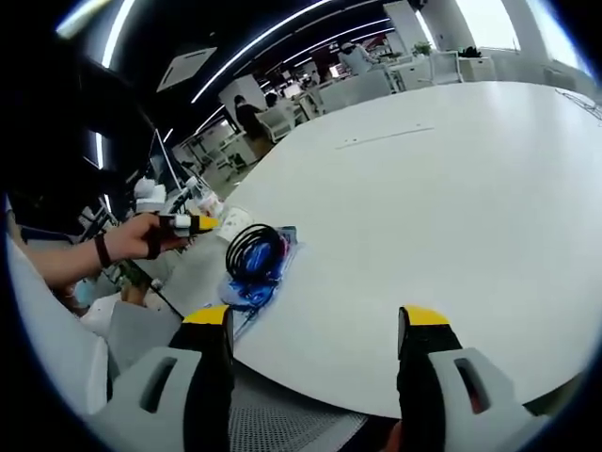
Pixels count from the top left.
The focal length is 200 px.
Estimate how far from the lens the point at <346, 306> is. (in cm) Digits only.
20.9
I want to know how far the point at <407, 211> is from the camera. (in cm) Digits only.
26.6
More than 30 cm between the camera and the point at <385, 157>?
yes
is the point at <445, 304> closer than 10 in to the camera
yes
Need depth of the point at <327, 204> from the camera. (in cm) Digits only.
37.7
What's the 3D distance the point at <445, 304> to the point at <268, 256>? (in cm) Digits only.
25.2
